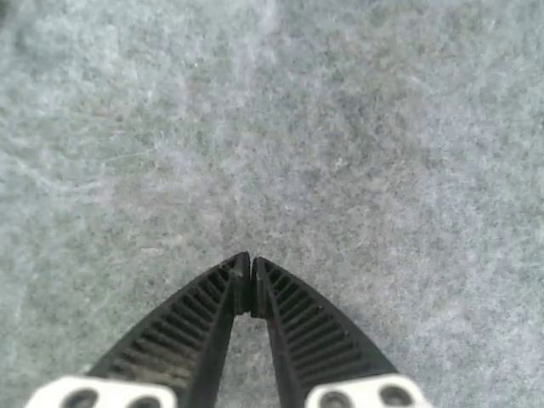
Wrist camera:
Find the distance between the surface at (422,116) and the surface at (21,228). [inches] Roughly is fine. 5 inches
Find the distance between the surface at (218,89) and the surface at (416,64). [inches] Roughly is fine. 3 inches
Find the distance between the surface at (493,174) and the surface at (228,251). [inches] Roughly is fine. 4 inches
